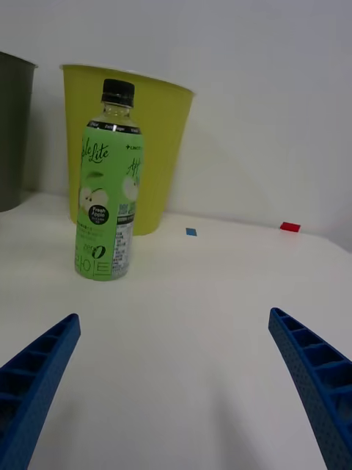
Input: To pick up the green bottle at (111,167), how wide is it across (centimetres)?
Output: roughly 6.0 centimetres
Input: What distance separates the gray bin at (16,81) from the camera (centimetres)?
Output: Around 40.7 centimetres.
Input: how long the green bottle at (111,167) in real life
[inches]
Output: I'd say 8.1 inches.
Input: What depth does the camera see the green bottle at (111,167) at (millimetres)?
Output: It's about 279 millimetres away.
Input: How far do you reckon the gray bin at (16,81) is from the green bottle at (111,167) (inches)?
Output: I get 10.2 inches.
